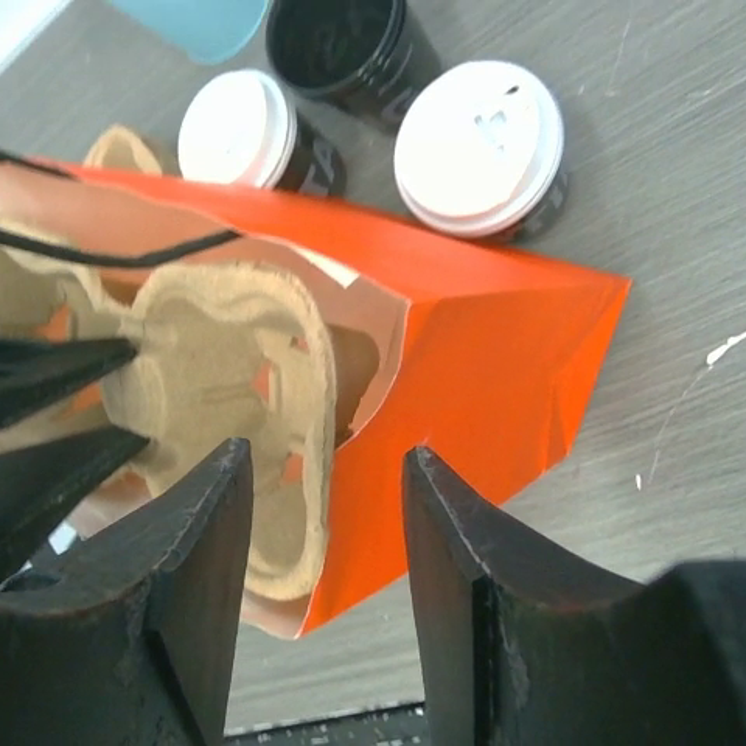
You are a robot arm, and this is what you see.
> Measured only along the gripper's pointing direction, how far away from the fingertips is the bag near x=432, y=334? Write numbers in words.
six centimetres
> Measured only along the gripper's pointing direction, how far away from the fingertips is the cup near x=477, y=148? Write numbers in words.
twenty-three centimetres
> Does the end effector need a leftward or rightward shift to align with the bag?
right
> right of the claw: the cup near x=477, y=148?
yes
